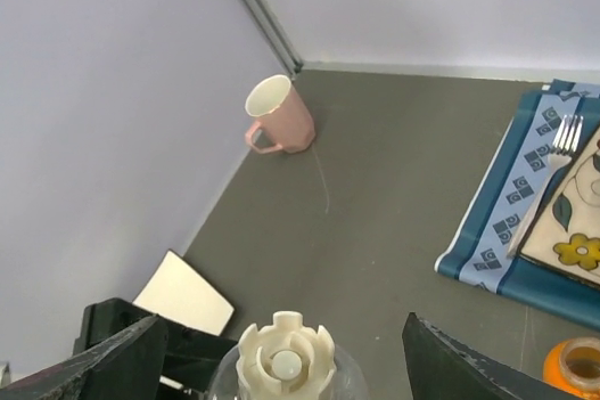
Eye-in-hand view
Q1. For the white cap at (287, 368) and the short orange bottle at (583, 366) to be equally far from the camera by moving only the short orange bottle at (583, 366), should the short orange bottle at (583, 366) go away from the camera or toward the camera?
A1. toward the camera

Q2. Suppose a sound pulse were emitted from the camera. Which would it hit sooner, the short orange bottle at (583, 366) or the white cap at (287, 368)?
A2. the white cap

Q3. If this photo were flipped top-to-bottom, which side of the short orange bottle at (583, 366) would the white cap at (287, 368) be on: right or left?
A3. left

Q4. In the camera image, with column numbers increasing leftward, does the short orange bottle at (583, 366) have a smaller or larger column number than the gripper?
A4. smaller

